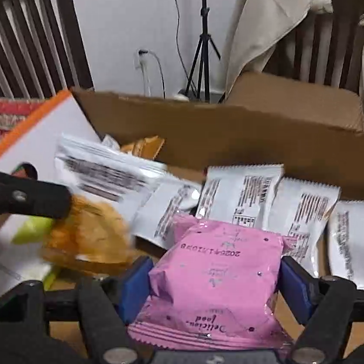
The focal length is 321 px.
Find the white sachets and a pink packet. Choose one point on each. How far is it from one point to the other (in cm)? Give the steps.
White sachets: pixel (241, 200), depth ≈ 21.9 cm
Pink packet: pixel (215, 277), depth ≈ 12.8 cm
Gap in the image plane ≈ 3.3 cm
Depth gap = 21.9 - 12.8 = 9.1 cm
Total distance = √(gap in the image plane² + depth gap²) = √(3.3² + 9.1²) = 9.7 cm
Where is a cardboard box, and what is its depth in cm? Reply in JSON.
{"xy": [306, 143], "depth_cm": 22.6}
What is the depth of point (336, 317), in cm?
7.1
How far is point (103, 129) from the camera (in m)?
0.28
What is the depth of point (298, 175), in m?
0.24
